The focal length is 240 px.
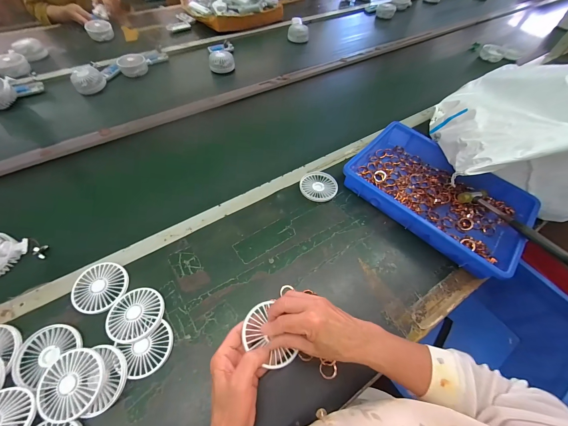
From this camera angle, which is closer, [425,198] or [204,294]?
[204,294]

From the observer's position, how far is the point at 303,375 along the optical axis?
1.388 feet

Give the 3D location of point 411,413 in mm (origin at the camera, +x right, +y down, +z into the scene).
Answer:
(133, 210, 255)

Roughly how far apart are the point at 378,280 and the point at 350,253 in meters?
0.07

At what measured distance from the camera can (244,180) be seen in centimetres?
100.8

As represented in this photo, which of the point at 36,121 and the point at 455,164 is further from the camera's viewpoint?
the point at 36,121

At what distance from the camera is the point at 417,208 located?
553mm

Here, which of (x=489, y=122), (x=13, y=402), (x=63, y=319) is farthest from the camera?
(x=489, y=122)

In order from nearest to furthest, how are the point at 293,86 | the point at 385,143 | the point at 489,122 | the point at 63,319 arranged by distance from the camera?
the point at 63,319 < the point at 489,122 < the point at 385,143 < the point at 293,86

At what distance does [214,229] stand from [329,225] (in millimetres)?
249

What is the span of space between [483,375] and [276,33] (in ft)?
4.10

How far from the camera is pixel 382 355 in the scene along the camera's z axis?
0.977 feet

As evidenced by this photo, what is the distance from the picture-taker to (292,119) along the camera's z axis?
0.94 m

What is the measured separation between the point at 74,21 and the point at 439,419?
154.8 cm

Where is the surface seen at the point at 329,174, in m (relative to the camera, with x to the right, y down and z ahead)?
(0.113, -0.095, 0.600)

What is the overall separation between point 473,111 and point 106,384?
2.800ft

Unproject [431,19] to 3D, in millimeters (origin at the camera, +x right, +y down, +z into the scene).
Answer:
(916, -1202, 1511)

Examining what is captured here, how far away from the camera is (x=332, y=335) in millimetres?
305

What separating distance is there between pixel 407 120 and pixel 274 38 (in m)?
0.68

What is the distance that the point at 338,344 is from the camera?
1.007 feet

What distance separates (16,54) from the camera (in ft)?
2.58

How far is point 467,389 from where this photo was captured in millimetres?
288

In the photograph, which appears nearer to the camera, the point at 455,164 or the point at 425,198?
the point at 455,164
